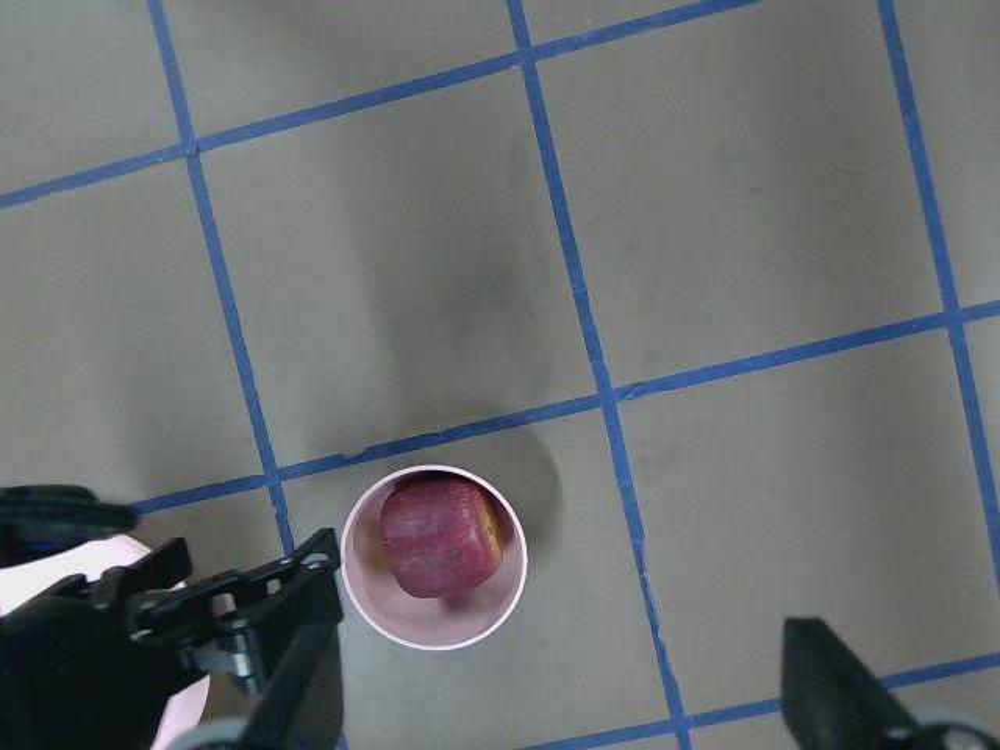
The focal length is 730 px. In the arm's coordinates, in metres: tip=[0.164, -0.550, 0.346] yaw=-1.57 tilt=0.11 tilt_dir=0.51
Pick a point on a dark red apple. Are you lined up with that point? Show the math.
Dark red apple: at (439, 519)
Spot straight below the gripper: (553, 458)
Gap right in the image ≈ -0.070 m
Gap up in the image ≈ -0.028 m
Image right, in the arm's axes = (cos(yaw), sin(yaw)) = (cos(-1.57), sin(-1.57)) = (0.001, -1.000)
Image up, in the arm's axes = (-sin(yaw), cos(yaw)) = (1.000, 0.001)
Move = gap right × image right + gap up × image up = -0.070 × (0.001, -1.000) + (-0.028) × (1.000, 0.001) = (-0.028, 0.070) m
New position = tip + move = (0.164, -0.550) + (-0.028, 0.070) = (0.136, -0.480) m
Length of the move = √((-0.028)² + 0.070²) = 0.075 m
Lined up (within 0.02 m)? 0.075 ≥ 0.02, so no
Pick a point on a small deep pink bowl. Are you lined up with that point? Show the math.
Small deep pink bowl: at (446, 624)
Spot straight below the gripper: (553, 458)
Gap right in the image ≈ -0.074 m
Gap up in the image ≈ -0.104 m
Image right, in the arm's axes = (cos(yaw), sin(yaw)) = (cos(-1.57), sin(-1.57)) = (0.001, -1.000)
Image up, in the arm's axes = (-sin(yaw), cos(yaw)) = (1.000, 0.001)
Move = gap right × image right + gap up × image up = -0.074 × (0.001, -1.000) + (-0.104) × (1.000, 0.001) = (-0.104, 0.074) m
New position = tip + move = (0.164, -0.550) + (-0.104, 0.074) = (0.060, -0.476) m
Length of the move = √((-0.104)² + 0.074²) = 0.128 m
Lined up (within 0.02 m)? 0.128 ≥ 0.02, so no
